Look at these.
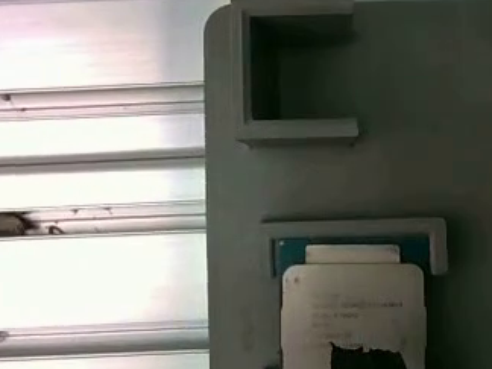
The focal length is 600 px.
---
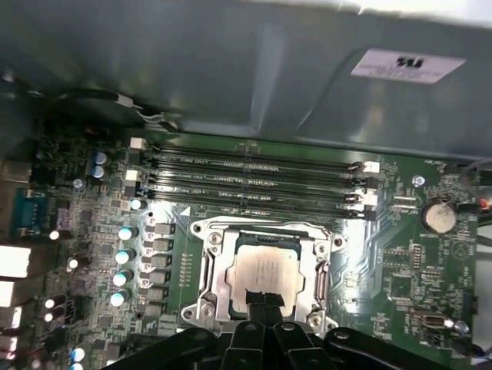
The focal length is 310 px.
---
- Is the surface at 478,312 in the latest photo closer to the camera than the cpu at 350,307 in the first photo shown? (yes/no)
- No
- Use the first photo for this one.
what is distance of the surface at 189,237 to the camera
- Around 20.5 centimeters
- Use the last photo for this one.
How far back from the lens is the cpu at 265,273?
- Around 19.7 centimeters
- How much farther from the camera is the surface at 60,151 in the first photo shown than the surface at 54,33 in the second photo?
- 10.6 centimeters
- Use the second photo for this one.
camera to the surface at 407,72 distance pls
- Around 10.3 centimeters
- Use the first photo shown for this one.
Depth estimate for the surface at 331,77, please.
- Around 19.4 centimeters
